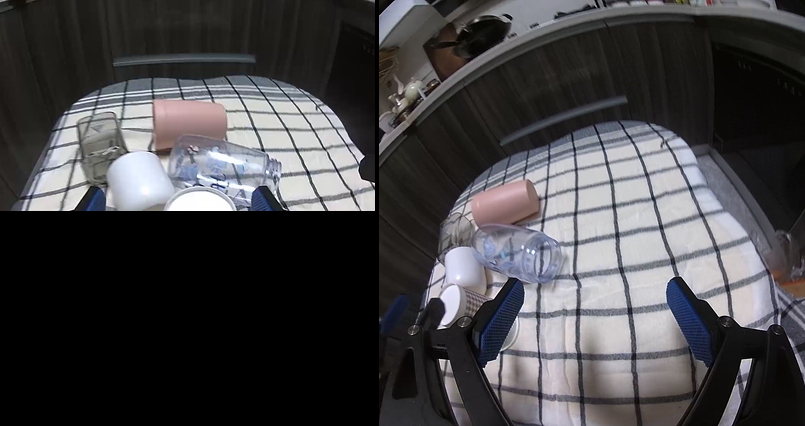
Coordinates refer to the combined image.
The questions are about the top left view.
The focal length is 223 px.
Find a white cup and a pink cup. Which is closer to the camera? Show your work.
White cup: pixel (141, 189), depth ≈ 20.6 cm
Pink cup: pixel (190, 122), depth ≈ 30.5 cm
Depths: 20.6 < 30.5
Closer to the camera: white cup
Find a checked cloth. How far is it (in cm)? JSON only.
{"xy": [307, 138], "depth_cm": 35.0}
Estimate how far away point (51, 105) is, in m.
0.940
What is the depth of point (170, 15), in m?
0.746
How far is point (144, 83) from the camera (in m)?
0.530
